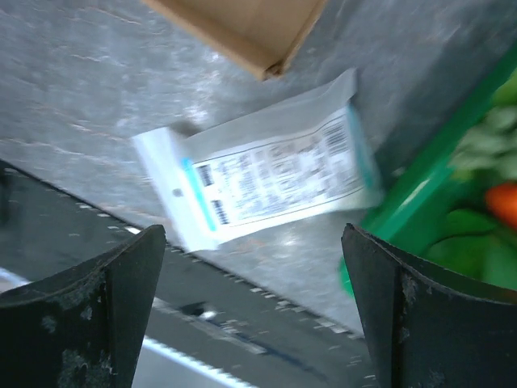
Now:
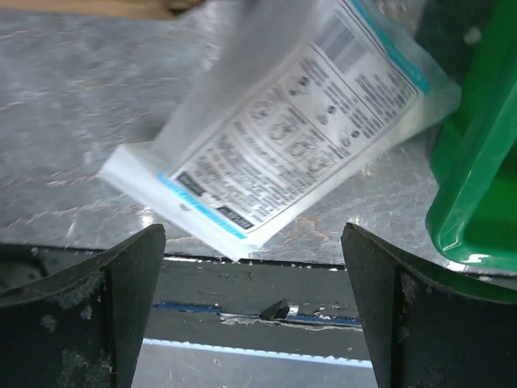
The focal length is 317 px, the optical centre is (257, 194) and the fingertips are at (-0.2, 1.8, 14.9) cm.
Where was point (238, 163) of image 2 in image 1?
[246, 176]
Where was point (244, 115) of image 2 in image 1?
[265, 150]
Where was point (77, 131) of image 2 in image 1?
[128, 101]
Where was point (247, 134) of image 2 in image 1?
[261, 161]
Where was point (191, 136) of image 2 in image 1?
[224, 145]
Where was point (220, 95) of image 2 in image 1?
[254, 131]
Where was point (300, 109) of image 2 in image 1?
[298, 163]
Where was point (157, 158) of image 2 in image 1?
[187, 148]
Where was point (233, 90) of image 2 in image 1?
[264, 132]
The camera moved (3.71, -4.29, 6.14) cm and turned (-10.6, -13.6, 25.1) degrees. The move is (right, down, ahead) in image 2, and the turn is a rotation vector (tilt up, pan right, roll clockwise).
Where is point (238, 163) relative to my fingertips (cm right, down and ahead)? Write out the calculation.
Match in image 1: (246, 176)
Lens distortion: small
Corrected for the turn = (246, 176) rotated by (10.6, 13.6, -25.1) degrees = (300, 107)
Shift in x = 300 - 238 = 62 px
Pixels from centre = 300 - 257 = 43 px
Depth = (focal length · move right - pixels from centre · move ahead) / shift = (317 · 3.71 - 43 · 6.14) / 62 = (1176.07 - 264.02) / 62 = 912.05 / 62 = 14.7 cm
Right of the camera = (x - centre x) · depth / focal length = (238 - 257) · 14.7 / 317 = -0.9 cm
Down from the camera = (y - centre y) · depth / focal length = (163 - 194) · 14.7 / 317 = -1.4 cm
From the fingertips = (right, down, depth) - fingertips = (-0.9, -1.4, 14.7) - (-0.2, 1.8, 14.9) = (-0.7, -3.2, -0.2) cm
Between the fingers? no
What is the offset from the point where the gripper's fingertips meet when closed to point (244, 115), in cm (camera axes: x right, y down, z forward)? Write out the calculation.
Match in image 1: (265, 150)
Lens distortion: small
Corrected for the turn = (265, 150) rotated by (10.6, 13.6, -25.1) degrees = (307, 71)
Shift in x = 307 - 244 = 63 px
Pixels from centre = 307 - 257 = 50 px
Depth = (focal length · move right - pixels from centre · move ahead) / shift = (317 · 3.71 - 50 · 6.14) / 63 = (1176.07 - 307) / 63 = 869.07 / 63 = 13.8 cm
Right of the camera = (x - centre x) · depth / focal length = (244 - 257) · 13.8 / 317 = -0.6 cm
Down from the camera = (y - centre y) · depth / focal length = (115 - 194) · 13.8 / 317 = -3.4 cm
From the fingertips = (right, down, depth) - fingertips = (-0.6, -3.4, 13.8) - (-0.2, 1.8, 14.9) = (-0.4, -5.2, -1.1) cm
Between the fingers? no
